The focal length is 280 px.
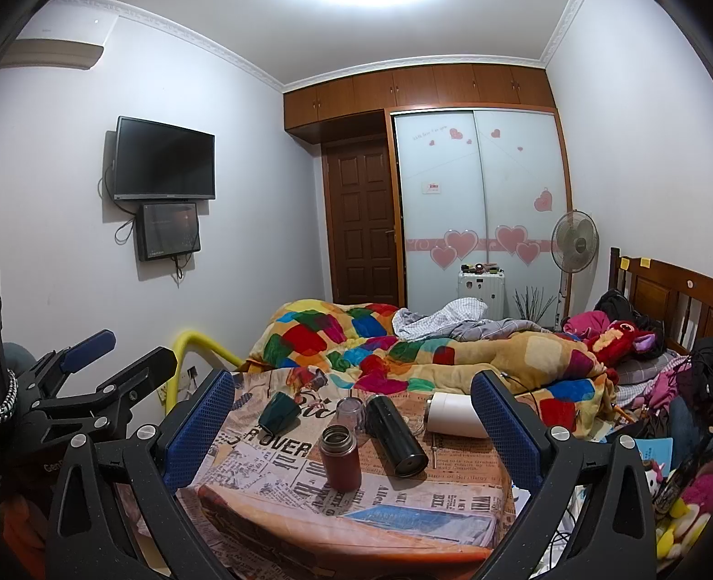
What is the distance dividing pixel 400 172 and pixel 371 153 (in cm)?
83.5

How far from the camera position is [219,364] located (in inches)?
67.06

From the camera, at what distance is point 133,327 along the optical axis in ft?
3.58

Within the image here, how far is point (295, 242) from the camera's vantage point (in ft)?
9.00

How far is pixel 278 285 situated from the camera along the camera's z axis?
2.45 meters

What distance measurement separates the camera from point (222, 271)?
1764mm

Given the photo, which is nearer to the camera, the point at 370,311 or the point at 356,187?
the point at 370,311

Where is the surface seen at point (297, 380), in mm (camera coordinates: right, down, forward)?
(-189, 290, 865)

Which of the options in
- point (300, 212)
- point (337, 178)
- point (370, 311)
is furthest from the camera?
point (337, 178)

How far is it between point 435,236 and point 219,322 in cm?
181.4

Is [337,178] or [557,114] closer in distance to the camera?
[557,114]

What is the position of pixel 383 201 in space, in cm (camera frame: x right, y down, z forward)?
(29.5, -96.4, 296.2)

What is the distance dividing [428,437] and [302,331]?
2.350ft

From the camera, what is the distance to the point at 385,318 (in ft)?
4.45

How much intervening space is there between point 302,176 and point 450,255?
5.781 ft

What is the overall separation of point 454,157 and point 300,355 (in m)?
2.02

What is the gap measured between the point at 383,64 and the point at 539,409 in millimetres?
2789

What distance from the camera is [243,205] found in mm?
1965

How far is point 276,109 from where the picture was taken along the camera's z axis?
2274 millimetres

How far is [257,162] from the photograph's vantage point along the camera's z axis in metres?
2.10

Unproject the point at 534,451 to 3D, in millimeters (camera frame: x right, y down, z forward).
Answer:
(57, 51, 66)

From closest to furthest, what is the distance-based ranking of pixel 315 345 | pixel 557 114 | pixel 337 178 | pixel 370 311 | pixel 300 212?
pixel 315 345, pixel 370 311, pixel 557 114, pixel 300 212, pixel 337 178

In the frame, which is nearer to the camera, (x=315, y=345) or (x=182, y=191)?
(x=315, y=345)
